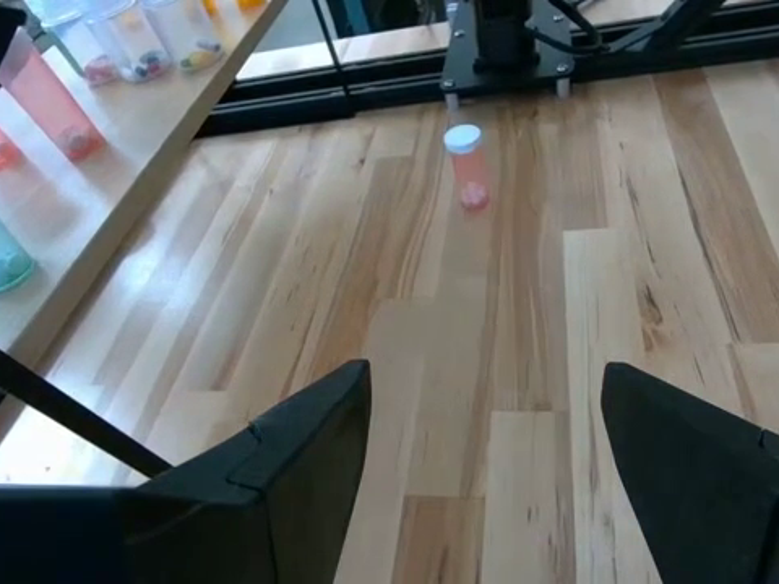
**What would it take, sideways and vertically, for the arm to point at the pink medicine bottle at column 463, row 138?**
left: 0.2 centimetres, then up: 3.4 centimetres

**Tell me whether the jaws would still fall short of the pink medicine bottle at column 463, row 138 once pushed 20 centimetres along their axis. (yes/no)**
yes

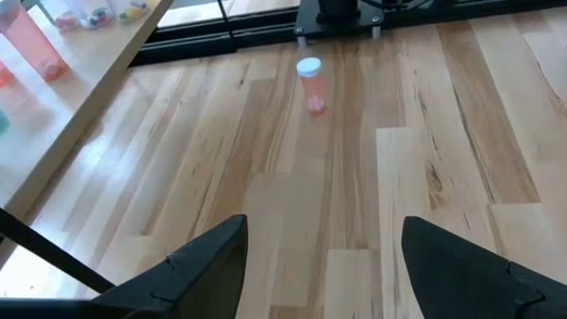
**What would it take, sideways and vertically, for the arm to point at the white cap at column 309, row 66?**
left: 0.2 centimetres, then up: 3.4 centimetres

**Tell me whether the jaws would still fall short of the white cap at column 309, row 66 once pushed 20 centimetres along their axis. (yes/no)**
yes

